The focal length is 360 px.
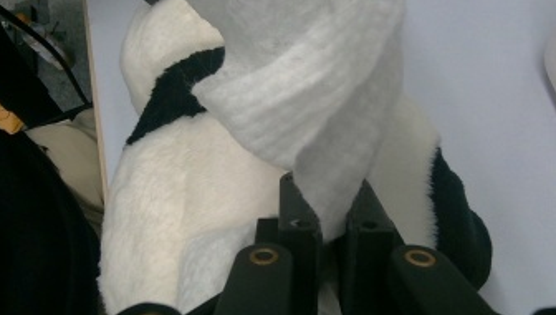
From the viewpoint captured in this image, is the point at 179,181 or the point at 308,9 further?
the point at 179,181

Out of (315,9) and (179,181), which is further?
(179,181)

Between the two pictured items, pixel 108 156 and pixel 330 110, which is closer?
pixel 330 110

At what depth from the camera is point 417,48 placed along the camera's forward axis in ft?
0.86

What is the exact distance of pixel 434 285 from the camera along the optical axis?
61 mm

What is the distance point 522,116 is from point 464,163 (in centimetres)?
5.2

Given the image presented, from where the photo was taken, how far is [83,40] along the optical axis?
4.023ft

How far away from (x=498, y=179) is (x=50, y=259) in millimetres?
345

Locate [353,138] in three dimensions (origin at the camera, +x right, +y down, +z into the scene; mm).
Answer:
(20, -5, 95)

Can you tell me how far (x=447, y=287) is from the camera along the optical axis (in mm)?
61

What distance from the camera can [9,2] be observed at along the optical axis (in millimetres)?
1338

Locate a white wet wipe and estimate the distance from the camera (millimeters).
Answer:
[306, 98], 90 millimeters

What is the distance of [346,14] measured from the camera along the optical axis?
8.8 centimetres

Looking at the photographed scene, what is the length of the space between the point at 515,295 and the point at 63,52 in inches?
52.31

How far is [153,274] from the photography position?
0.403 feet

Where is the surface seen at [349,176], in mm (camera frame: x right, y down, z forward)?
(19, 5, 94)

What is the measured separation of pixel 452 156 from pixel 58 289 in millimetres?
323

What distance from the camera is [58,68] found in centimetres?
117.6
